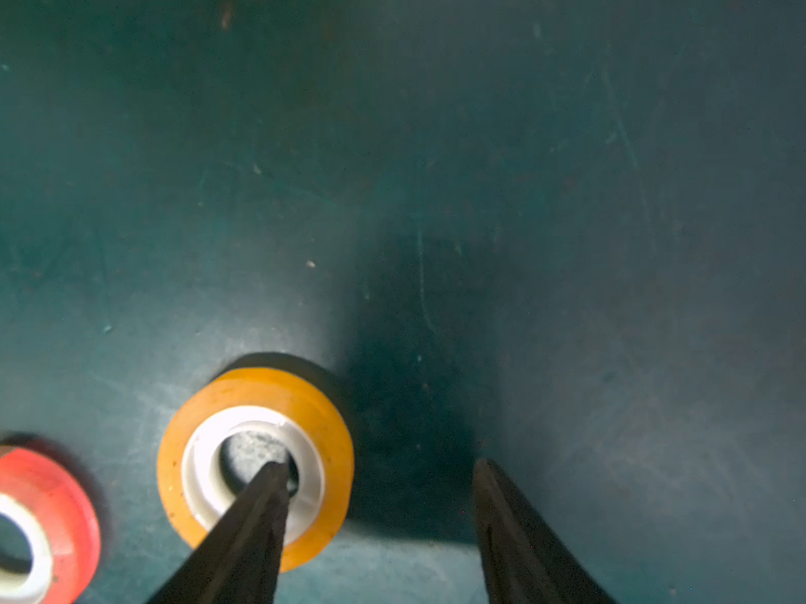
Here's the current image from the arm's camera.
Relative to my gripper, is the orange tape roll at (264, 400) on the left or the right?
Left

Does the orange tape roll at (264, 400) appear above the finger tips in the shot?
Yes

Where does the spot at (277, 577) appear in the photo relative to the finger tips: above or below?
Below

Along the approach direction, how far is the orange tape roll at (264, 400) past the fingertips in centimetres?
Approximately 0.7 cm

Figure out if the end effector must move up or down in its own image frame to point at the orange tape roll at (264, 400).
Up

